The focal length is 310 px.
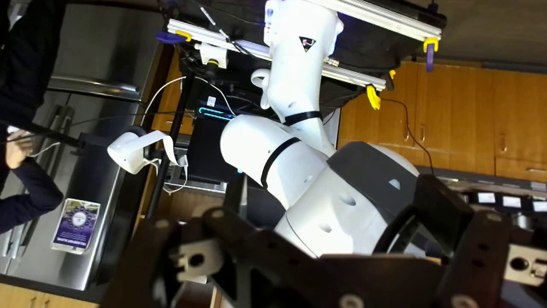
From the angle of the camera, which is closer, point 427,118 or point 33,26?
point 33,26

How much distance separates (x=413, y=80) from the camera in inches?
88.35

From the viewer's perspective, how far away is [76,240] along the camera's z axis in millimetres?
1903

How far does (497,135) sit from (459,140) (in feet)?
0.848

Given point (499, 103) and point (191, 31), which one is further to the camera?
point (499, 103)

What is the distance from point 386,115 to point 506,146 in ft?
2.631

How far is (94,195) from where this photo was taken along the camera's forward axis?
200.1 cm

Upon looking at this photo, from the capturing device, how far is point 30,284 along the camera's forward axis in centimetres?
204.8

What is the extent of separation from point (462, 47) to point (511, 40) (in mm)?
263

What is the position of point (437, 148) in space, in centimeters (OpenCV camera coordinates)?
(109.3, -3.5, 209.3)

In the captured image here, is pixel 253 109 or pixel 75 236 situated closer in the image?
pixel 253 109

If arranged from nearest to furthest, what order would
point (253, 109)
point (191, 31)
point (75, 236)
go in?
point (191, 31) < point (253, 109) < point (75, 236)

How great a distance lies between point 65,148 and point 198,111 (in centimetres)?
140.8

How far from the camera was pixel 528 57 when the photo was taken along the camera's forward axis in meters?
2.080

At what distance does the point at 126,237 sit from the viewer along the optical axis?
221.3cm

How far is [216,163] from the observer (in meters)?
1.181

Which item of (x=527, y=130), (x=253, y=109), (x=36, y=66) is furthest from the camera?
(x=527, y=130)

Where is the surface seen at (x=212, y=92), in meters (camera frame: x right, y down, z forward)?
(-0.234, -0.234, 1.197)

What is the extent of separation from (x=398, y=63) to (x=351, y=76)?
128 millimetres

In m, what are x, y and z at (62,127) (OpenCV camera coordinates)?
(-1.450, -0.182, 2.152)

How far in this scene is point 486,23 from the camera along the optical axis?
1.833m

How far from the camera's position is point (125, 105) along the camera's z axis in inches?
85.59

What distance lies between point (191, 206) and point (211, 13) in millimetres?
2263
